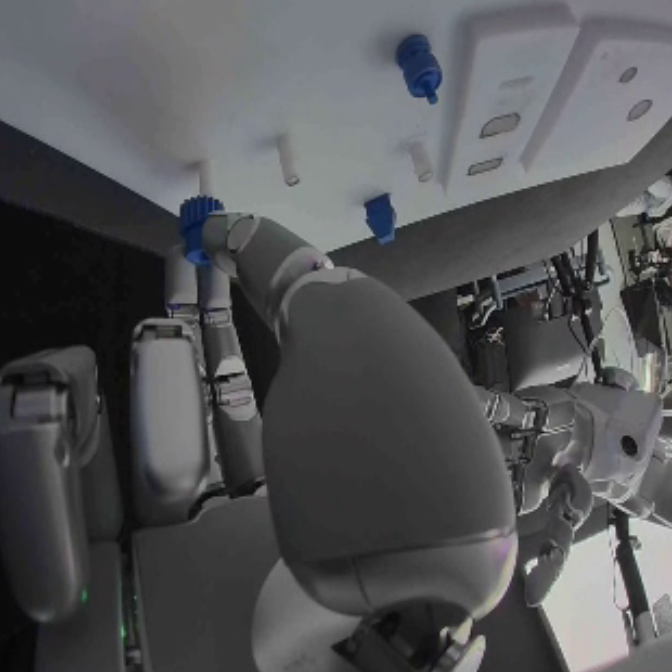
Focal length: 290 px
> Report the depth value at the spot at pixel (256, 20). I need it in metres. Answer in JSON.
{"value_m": 0.066}
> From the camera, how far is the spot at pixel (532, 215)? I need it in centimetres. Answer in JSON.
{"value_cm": 30.9}
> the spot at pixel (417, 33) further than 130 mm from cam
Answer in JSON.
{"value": false}
